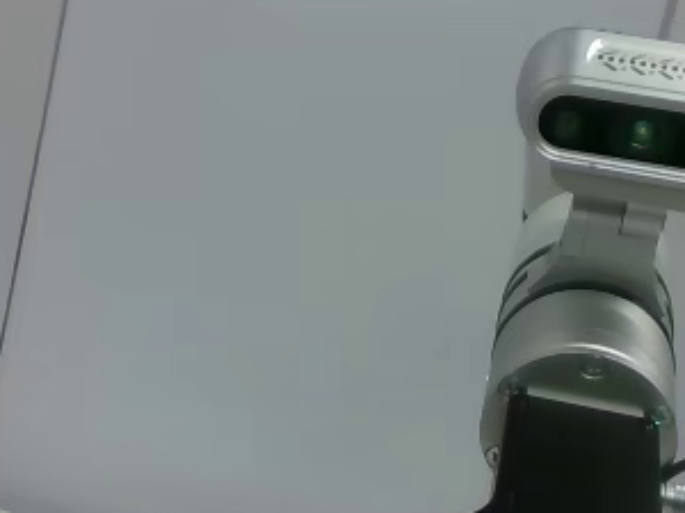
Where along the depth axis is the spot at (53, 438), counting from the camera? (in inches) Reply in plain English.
The spot at (53, 438) sits 37.5 in from the camera.
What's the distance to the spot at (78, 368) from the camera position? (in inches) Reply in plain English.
Relative to the camera, the spot at (78, 368) sits at a depth of 37.2 in.
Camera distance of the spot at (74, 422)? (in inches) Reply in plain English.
Relative to the camera, the spot at (74, 422) sits at a depth of 37.3 in.
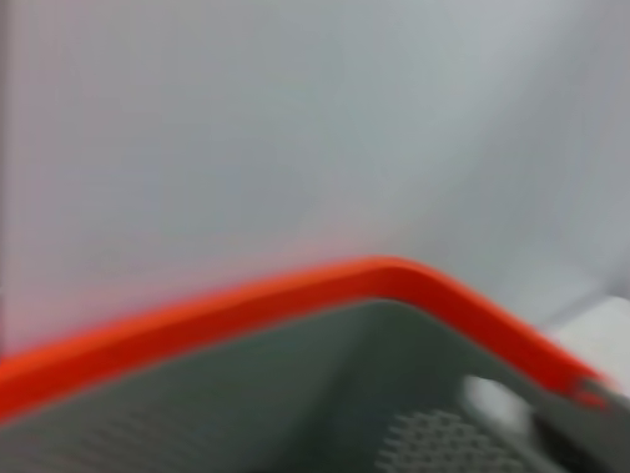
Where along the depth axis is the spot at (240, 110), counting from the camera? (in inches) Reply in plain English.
The spot at (240, 110) sits 12.3 in from the camera.
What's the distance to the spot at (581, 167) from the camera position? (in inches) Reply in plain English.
Relative to the camera, the spot at (581, 167) sits at a depth of 24.2 in.
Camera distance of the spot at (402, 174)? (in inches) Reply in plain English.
Relative to the camera, the spot at (402, 174) sits at a depth of 16.8 in.
